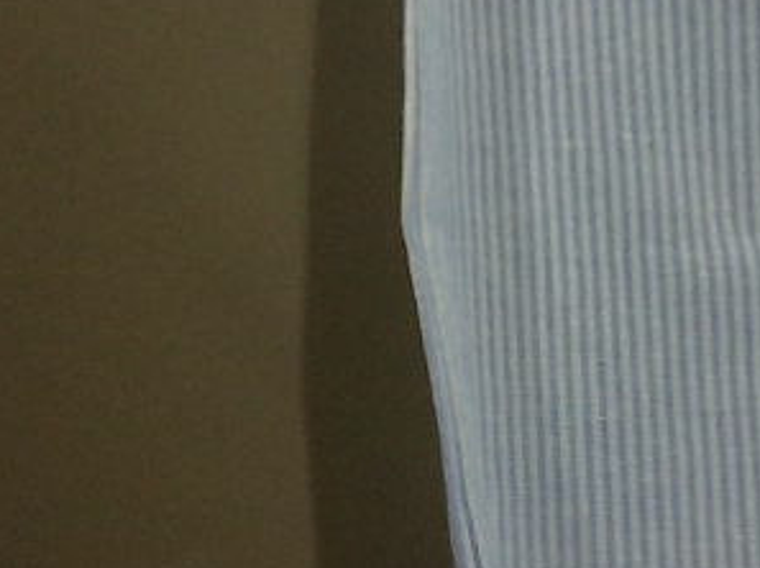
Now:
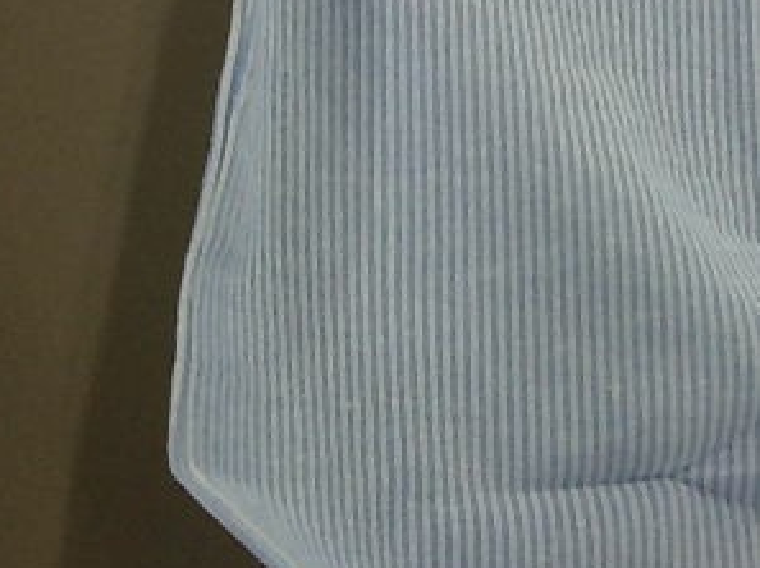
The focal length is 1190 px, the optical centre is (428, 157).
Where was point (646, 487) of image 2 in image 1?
out of view
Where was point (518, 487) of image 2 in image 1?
out of view
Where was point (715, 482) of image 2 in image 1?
out of view
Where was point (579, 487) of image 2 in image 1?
out of view
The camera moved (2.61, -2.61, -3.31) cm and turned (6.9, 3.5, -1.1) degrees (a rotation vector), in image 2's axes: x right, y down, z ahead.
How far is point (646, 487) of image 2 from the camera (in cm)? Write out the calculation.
Same point in image 1: out of view, so can't triangulate
Depth ≈ 21.9 cm
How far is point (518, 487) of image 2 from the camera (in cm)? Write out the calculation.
Same point in image 1: out of view, so can't triangulate
Depth ≈ 21.6 cm
